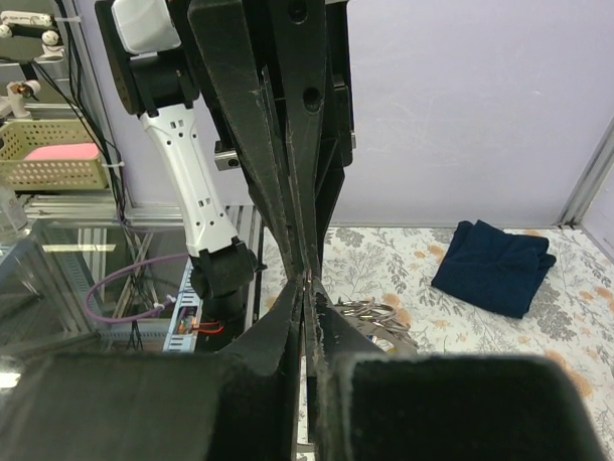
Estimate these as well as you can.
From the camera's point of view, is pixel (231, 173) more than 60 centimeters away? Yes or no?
yes
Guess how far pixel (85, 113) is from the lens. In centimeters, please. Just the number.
71.3
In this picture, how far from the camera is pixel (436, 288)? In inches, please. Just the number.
28.0
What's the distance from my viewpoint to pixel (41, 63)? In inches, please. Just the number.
26.0
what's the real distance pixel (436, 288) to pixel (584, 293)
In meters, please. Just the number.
0.277
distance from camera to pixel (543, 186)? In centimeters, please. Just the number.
88.3
